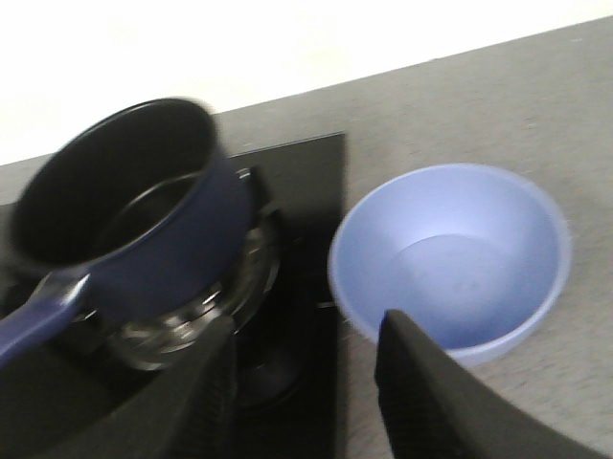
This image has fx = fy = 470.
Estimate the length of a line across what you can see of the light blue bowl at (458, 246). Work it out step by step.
Physical size ≈ 14.6 cm
Edges: (339, 228), (562, 288)
Size in pixels = sqrt((562 - 339)^2 + (288 - 228)^2) = 231 px
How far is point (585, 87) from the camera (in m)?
0.452
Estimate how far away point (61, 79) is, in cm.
59.6
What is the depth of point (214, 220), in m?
0.341
